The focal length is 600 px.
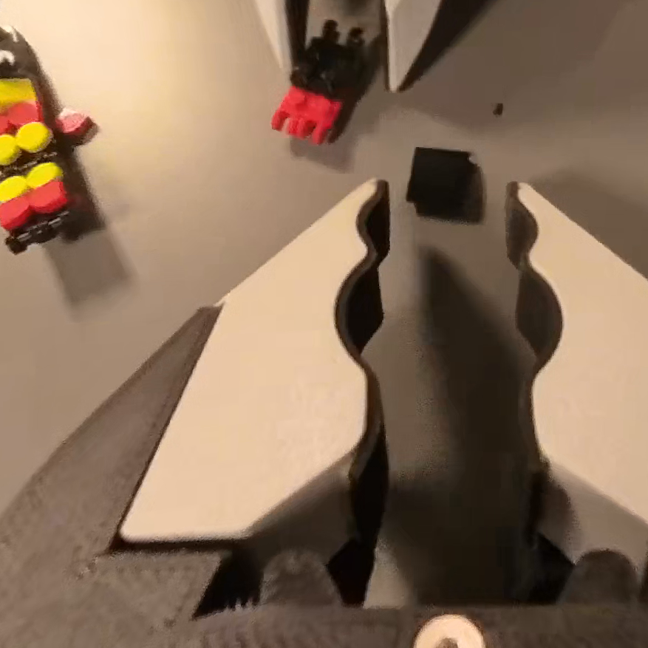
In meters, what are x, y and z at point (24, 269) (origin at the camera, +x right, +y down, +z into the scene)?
(-0.076, -0.017, 0.180)

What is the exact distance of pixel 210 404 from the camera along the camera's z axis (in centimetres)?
8.5

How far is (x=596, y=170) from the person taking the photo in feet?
0.50

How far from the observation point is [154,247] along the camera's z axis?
0.17 metres

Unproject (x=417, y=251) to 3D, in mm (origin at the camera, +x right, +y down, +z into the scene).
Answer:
(26, -20, 158)

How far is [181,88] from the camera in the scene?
0.607 ft

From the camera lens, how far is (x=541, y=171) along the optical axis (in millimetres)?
156

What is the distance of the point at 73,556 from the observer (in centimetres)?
7.2

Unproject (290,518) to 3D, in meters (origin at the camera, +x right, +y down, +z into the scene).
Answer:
(-0.003, 0.020, 0.070)

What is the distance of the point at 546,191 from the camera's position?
154 millimetres

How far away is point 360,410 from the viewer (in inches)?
3.13

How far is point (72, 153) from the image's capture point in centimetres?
18.6
